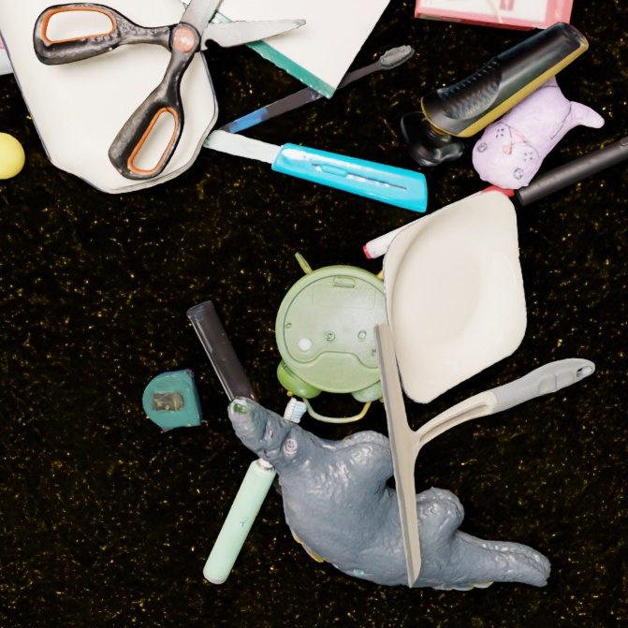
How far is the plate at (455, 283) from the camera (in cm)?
76.4
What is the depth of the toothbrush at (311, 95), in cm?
76.0
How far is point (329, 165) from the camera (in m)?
0.766
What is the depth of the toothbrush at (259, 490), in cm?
83.7
